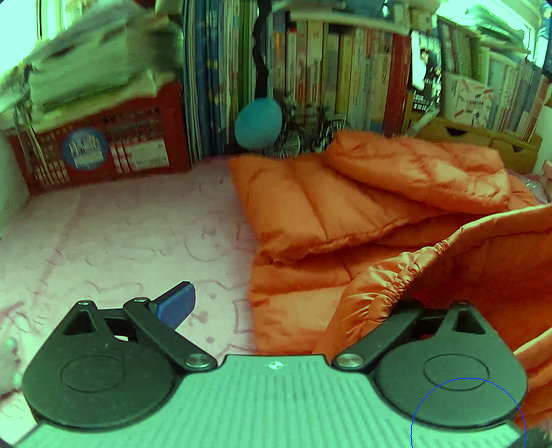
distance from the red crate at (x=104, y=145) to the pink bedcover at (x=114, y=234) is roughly 16.9cm
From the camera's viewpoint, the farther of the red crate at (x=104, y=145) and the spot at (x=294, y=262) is the red crate at (x=104, y=145).
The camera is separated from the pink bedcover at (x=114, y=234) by 25.7cm.
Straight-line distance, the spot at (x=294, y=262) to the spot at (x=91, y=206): 30.0cm.
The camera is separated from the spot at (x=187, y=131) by 33.9cm.
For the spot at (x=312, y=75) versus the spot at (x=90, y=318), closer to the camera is the spot at (x=90, y=318).
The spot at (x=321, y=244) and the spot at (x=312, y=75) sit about 29.3cm from each other.
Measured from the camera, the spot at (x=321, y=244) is 18.6cm away.
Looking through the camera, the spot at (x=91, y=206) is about 29.9cm away.
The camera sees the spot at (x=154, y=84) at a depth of 22.3cm.
